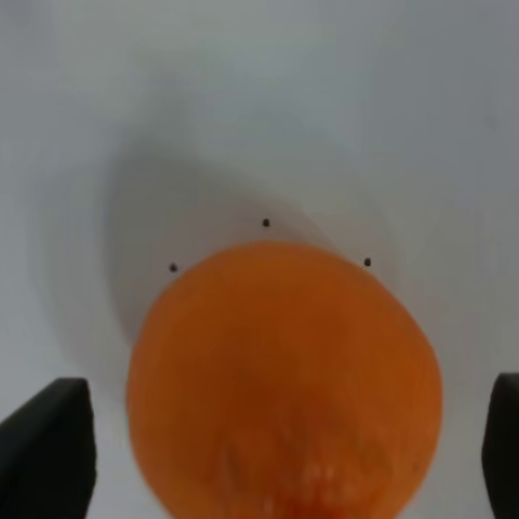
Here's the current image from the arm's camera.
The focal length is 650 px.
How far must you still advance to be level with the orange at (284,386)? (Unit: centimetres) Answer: 2 cm.
